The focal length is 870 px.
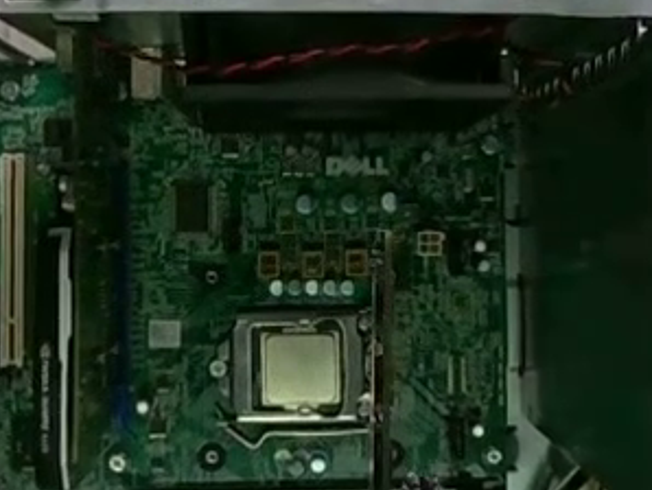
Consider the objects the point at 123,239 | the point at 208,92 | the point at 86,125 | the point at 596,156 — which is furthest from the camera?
the point at 123,239

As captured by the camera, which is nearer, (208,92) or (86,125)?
(208,92)

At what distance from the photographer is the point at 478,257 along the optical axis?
1.217ft

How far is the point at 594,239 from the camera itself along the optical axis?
0.934 feet

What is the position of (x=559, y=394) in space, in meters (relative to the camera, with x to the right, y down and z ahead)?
(0.087, 0.056, 0.329)

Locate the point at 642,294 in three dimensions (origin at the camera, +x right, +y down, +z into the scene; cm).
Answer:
(8.9, 1.4, 24.5)

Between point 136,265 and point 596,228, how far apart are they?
18.7 centimetres

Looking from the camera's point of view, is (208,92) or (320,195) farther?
(320,195)

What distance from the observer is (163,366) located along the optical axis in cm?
36.7

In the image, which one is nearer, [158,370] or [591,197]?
[591,197]

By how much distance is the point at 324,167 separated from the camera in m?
0.368

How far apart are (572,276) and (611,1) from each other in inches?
4.77

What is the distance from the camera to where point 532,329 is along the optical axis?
364 mm

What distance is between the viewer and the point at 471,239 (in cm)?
37.1

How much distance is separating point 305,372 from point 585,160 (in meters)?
0.145

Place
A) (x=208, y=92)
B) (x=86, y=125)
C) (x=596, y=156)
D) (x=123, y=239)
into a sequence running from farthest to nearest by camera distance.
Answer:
1. (x=123, y=239)
2. (x=86, y=125)
3. (x=596, y=156)
4. (x=208, y=92)

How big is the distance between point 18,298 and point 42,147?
64mm

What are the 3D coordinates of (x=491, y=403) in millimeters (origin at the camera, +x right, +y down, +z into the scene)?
(70, 67, 373)

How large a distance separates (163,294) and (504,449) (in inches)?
6.26

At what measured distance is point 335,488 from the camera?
1.213 ft

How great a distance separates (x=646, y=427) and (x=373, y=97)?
120mm

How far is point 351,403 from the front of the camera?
1.205 ft

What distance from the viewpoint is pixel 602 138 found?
0.274 m
